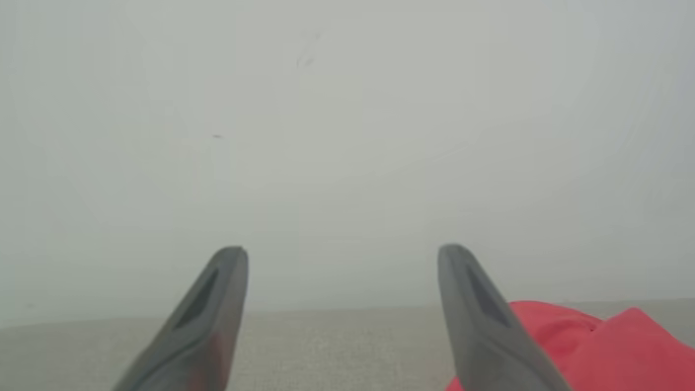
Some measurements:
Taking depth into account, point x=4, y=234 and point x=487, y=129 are sixty-four centimetres apart.
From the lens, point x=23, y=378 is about forty centimetres away.
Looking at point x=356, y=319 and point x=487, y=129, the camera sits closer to point x=356, y=319.
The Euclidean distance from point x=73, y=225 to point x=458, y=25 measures fifty-five centimetres.
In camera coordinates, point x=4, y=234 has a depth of sixty-one centimetres.
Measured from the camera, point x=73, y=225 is sixty-two centimetres away.
